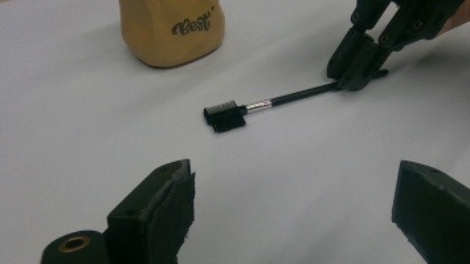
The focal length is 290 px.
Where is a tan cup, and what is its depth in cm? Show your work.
Location: (172, 29)
Edge pixels: (122, 33), (223, 33)
Apparent span = 223 - 122 = 101 px
Real span ≈ 8.0 cm
Distance = focal length × real span / apparent span = 290 × 8.0 / 101 = 23.0 cm
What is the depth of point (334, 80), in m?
0.247
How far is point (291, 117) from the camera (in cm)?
21.7
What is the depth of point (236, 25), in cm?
29.0
